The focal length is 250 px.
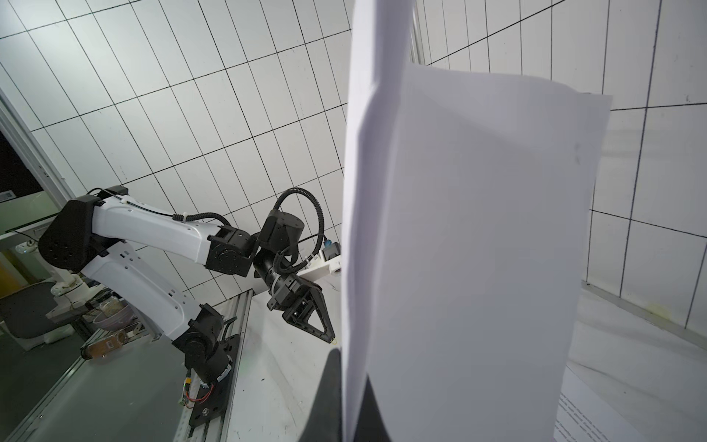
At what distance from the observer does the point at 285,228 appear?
0.447 metres

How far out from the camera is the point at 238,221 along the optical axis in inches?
30.01

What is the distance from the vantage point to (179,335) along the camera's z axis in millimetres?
474

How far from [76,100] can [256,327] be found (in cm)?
67.4

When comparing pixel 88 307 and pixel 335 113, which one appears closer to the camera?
pixel 335 113

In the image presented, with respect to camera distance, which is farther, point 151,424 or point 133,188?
point 133,188

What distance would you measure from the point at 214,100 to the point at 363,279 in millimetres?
758

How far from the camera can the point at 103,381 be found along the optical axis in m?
0.647

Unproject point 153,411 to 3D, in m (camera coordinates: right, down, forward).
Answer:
(-0.398, 0.375, 0.518)

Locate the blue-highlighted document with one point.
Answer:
(458, 248)

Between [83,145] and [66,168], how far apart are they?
7.2cm

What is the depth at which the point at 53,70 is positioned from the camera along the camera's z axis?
566mm

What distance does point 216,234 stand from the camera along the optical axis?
44.1 cm

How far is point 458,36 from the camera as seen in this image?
604 mm

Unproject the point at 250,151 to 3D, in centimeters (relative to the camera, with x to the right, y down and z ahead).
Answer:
(-26.9, -18.8, 72.0)

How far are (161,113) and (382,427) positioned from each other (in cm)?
81.2

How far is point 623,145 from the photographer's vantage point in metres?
0.377

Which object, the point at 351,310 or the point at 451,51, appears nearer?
the point at 351,310
